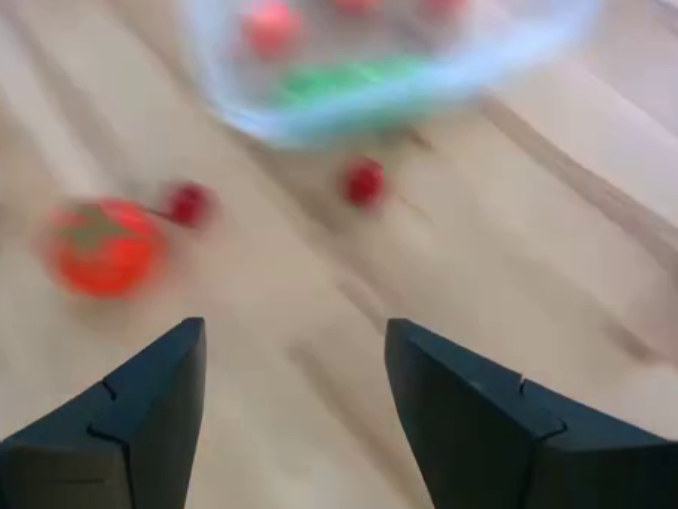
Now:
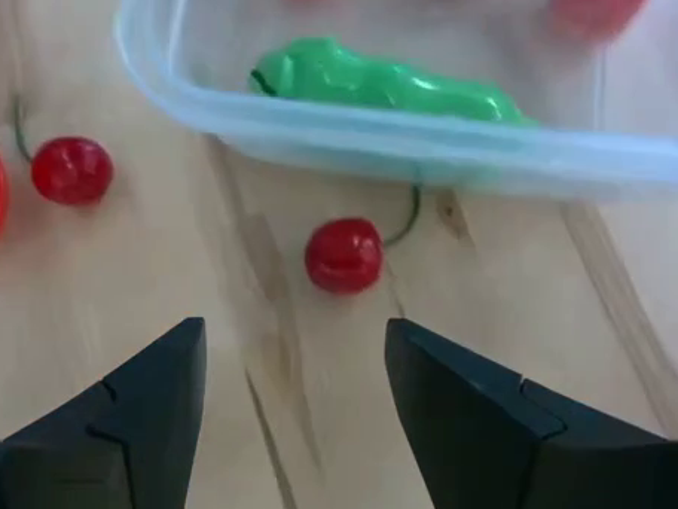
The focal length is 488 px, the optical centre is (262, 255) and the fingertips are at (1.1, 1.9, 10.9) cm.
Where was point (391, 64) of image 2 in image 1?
[348, 64]
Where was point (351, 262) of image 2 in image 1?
[375, 187]
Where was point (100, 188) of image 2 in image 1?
[210, 207]
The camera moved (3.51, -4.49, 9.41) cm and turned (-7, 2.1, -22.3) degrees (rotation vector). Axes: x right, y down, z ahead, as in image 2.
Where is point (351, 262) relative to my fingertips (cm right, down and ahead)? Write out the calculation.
In image 1: (375, 187)
Lens distortion: small
With the camera's turn undone = (375, 187) rotated by (7, -2.1, 22.3) degrees = (388, 173)
Parallax in y = 173 − 262 = -89 px
Pixels from centre = 173 − 255 = -82 px
Depth = (focal length × move down − pixels from centre × move ahead) / parallax = (488 × (-4.49) − (-82) × 9.41) / (-89) = (-2191.12 − (-771.62)) / (-89) = -1419.5 / (-89) = 15.9 cm
Right of the camera = (x − centre x) × depth / focal length = (351 − 262) × 15.9 / 488 = 2.9 cm
Down from the camera = (y − centre y) × depth / focal length = (262 − 255) × 15.9 / 488 = 0.2 cm
From the fingertips = (right, down, depth) − fingertips = (2.9, 0.2, 15.9) − (1.1, 1.9, 10.9) = (1.8, -1.7, 5.0) cm
Is that point where the fingertips would close? no
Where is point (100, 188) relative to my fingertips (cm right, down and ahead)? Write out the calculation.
In image 1: (210, 207)
Lens distortion: small
With the camera's turn undone = (210, 207) rotated by (7, -2.1, 22.3) degrees = (225, 127)
Parallax in x = 225 − 100 = 125 px
Pixels from centre = 225 − 262 = -37 px
Depth = (focal length × move right − pixels from centre × move ahead) / parallax = (488 × 3.51 − (-37) × 9.41) / 125 = (1712.88 − (-348.17)) / 125 = 2061.05 / 125 = 16.5 cm
Right of the camera = (x − centre x) × depth / focal length = (100 − 262) × 16.5 / 488 = -5.5 cm
Down from the camera = (y − centre y) × depth / focal length = (188 − 255) × 16.5 / 488 = -2.3 cm
From the fingertips = (right, down, depth) − fingertips = (-5.5, -2.3, 16.5) − (1.1, 1.9, 10.9) = (-6.6, -4.2, 5.6) cm
Is that point where the fingertips would close? no
